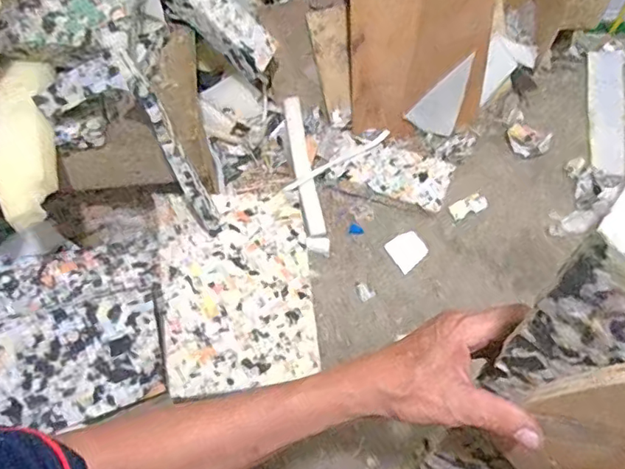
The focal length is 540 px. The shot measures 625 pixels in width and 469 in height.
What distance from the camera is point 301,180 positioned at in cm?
93.1

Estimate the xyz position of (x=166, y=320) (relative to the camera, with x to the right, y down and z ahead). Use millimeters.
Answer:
(-203, 119, 748)

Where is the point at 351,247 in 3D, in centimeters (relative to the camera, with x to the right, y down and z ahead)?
(6.7, 2.2, 91.2)

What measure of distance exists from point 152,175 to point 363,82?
1.362 ft

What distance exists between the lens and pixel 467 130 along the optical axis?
3.404ft

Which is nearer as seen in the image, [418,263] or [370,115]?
[418,263]

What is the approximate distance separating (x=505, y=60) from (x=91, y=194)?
0.821 meters

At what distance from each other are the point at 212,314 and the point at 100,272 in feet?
0.562

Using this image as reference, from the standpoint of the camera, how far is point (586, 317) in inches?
10.08

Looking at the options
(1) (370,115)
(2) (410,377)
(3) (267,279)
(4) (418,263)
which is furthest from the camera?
(1) (370,115)

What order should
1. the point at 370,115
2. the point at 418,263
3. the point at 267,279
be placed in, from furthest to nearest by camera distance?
the point at 370,115 > the point at 418,263 > the point at 267,279

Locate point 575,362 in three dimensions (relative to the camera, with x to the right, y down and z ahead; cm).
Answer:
(14.5, 7.0, 29.1)

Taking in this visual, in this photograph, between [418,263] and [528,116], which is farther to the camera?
[528,116]

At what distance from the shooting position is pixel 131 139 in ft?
2.412

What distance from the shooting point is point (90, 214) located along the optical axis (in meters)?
0.886

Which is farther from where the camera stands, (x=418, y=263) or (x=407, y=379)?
(x=418, y=263)

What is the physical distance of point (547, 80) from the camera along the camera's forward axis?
1.105m

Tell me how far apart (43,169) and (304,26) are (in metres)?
0.530

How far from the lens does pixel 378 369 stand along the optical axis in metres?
0.364

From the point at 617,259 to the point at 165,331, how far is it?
24.89 inches

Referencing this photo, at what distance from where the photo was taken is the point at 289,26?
0.976 m

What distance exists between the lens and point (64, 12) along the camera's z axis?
68.4 cm

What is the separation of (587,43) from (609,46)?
0.047 meters
